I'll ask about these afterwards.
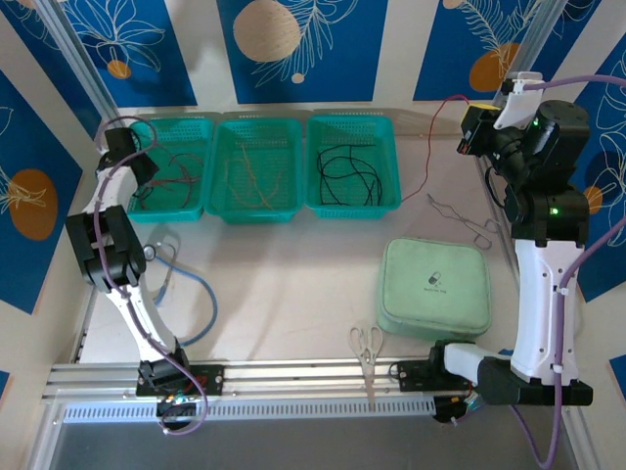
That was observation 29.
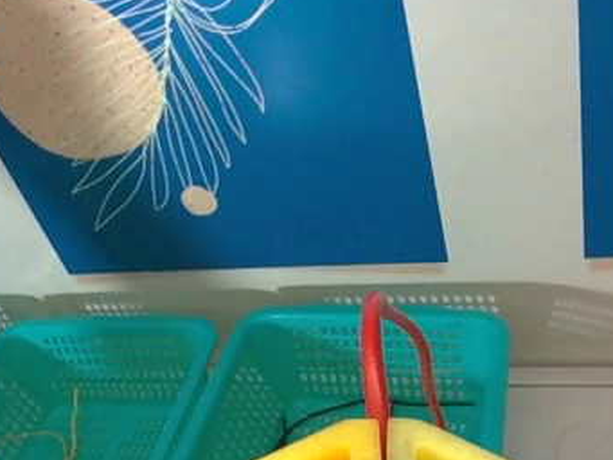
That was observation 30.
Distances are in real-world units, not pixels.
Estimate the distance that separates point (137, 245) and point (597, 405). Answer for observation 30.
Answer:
Straight line: 0.479 metres.
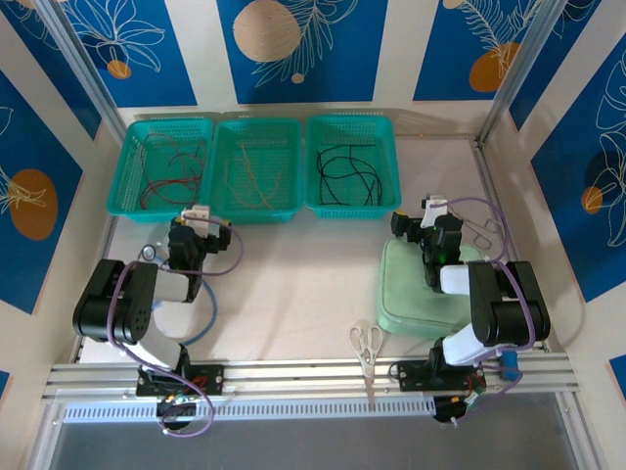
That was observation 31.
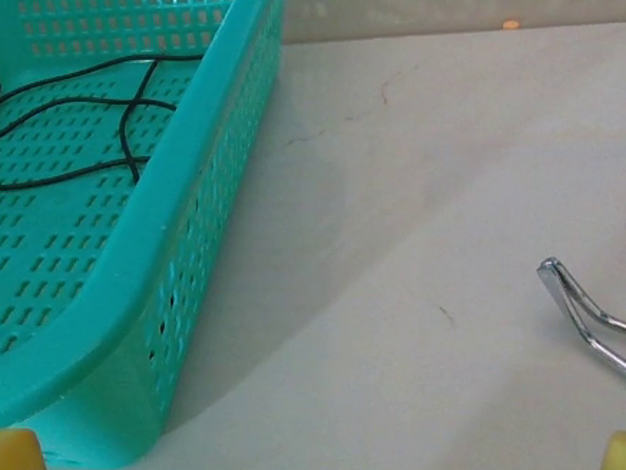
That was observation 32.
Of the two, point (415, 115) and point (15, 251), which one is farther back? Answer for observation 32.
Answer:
Point (415, 115) is deeper.
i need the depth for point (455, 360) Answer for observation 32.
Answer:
Approximately 0.207 metres.
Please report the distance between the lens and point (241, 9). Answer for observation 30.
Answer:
Point (241, 9) sits about 0.545 metres away.
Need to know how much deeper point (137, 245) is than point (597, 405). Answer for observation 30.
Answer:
0.101 metres, approximately.
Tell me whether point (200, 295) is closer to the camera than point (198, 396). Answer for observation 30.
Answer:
no
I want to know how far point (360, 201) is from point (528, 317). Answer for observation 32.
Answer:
Looks like 0.098 metres.
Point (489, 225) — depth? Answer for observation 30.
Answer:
Approximately 0.619 metres.
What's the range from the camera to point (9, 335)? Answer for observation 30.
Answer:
It's 0.778 metres away.
